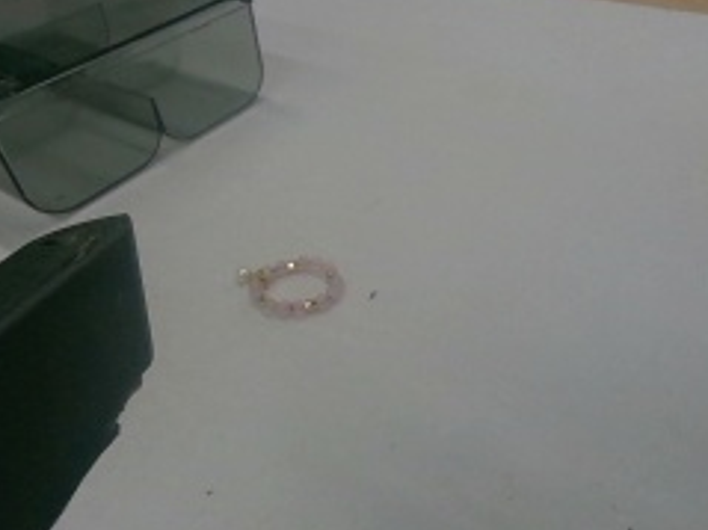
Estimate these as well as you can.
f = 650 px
The depth at the point at 149,164 is 274 mm.
Looking through the camera, the point at 194,4 is about 275 mm away.
Checking the point at 682,377 against the point at 439,90, the farther from the camera turns out to be the point at 439,90.
The distance between the lens and the point at 596,253 is 203 mm.
